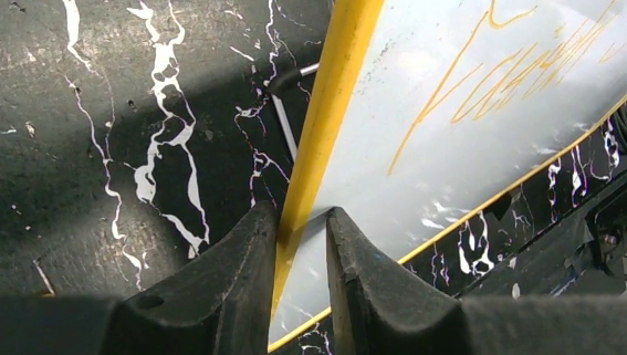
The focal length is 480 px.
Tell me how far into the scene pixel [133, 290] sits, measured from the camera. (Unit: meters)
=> About 0.270 m from the camera.
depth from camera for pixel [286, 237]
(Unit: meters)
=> Close to 0.130 m.
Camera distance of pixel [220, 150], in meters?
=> That's 0.291 m.
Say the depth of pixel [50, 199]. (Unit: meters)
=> Roughly 0.242 m from the viewpoint.
